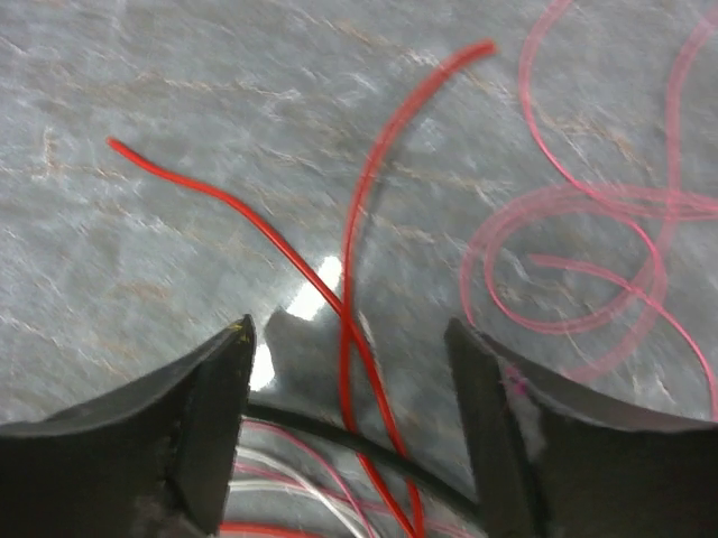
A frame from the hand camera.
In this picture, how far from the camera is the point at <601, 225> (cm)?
14.8 centimetres
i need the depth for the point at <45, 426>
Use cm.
6.7 centimetres
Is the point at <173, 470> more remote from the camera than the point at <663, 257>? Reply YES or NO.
NO
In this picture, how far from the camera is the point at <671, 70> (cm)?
14.7 centimetres
